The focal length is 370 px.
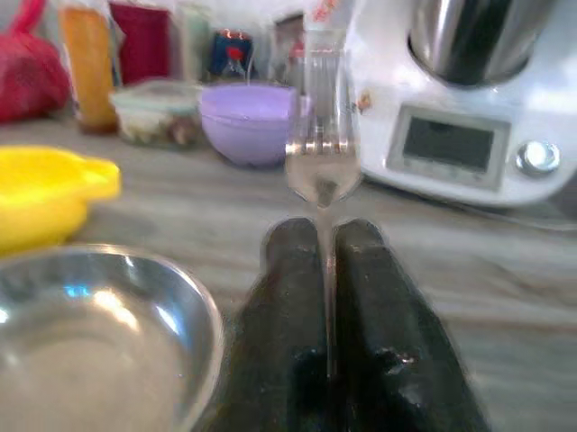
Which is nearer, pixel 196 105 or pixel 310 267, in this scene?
pixel 310 267

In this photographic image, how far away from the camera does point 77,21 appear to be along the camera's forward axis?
0.435 meters

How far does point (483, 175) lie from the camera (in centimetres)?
38.3

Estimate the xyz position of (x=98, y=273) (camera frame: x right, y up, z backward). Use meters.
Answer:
(-0.111, -0.037, -0.216)

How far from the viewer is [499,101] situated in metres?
0.403

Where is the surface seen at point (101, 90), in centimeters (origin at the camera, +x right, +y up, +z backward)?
(-24.0, 15.6, -47.2)

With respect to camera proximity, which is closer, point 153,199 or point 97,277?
point 97,277

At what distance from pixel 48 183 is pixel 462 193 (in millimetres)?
383

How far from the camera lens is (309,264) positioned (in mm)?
73

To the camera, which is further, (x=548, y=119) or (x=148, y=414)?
(x=548, y=119)

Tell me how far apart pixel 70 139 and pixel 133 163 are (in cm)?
12.1

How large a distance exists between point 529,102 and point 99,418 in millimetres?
471

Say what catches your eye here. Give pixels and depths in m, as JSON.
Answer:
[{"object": "fork", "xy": [323, 166], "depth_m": 0.122}]

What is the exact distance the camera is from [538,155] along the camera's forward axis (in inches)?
14.74

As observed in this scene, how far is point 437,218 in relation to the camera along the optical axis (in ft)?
1.248

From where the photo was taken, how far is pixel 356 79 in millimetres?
439

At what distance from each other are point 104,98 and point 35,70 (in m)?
0.119

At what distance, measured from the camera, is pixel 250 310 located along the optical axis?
0.065 meters
